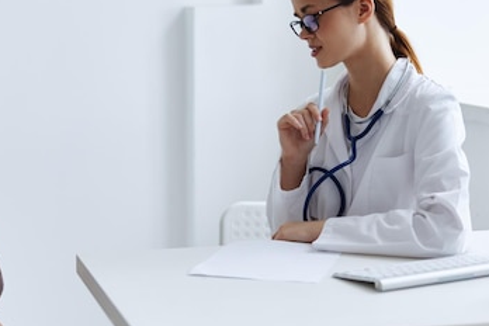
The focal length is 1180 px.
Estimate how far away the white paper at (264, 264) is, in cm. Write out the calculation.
Endpoints: (195, 265), (331, 273)
True size ≈ 23.8 cm
Size in the image = √((331 − 195)² + (273 − 265)²) = 136 px
Depth = focal length × true size / size in the image = 1180 × 23.8 / 136 = 206.5 cm
